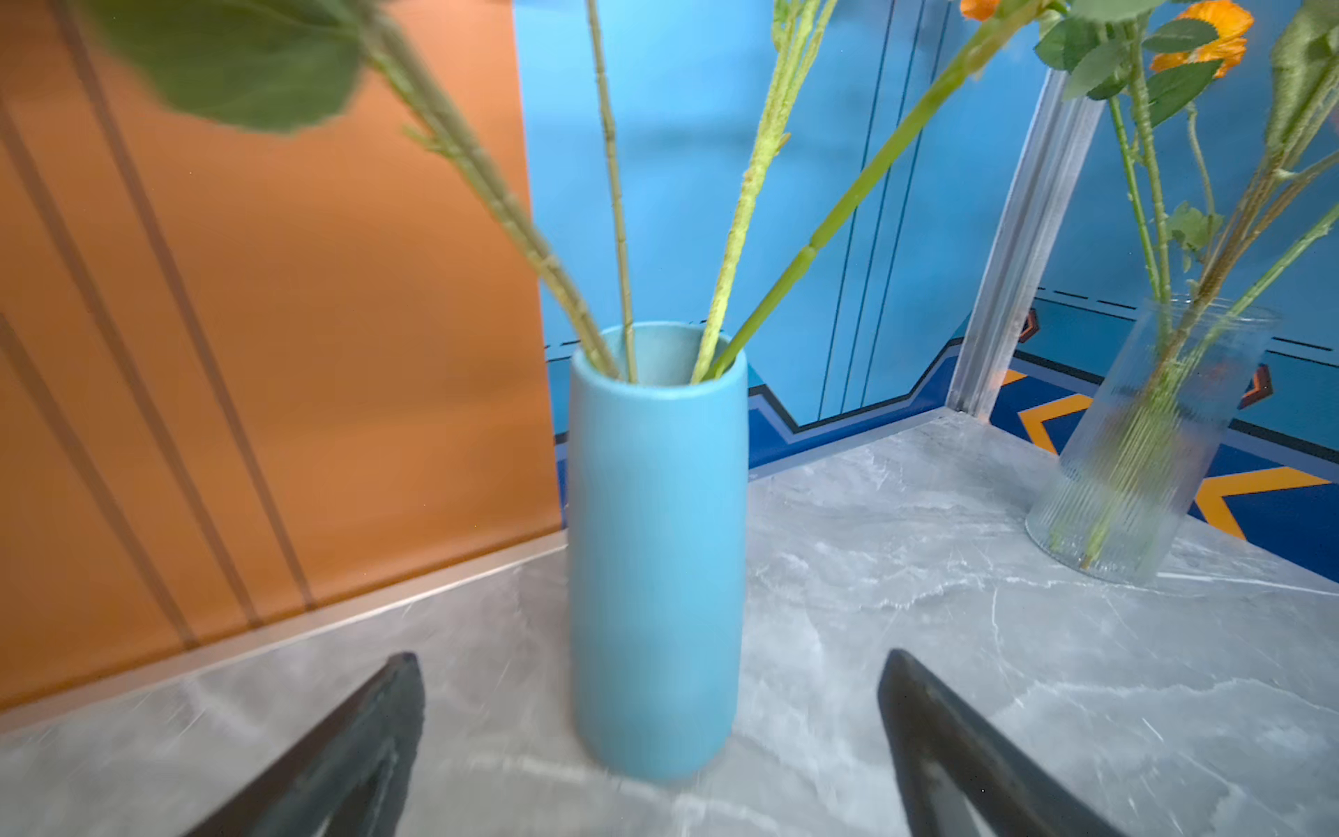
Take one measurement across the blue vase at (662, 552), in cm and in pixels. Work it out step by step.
True size ≈ 7.8 cm
Opposite edges: (568, 552), (744, 552)
Size in pixels = 744 − 568 = 176 px
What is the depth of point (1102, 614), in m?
0.350
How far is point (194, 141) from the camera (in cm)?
24.2
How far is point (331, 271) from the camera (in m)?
0.291
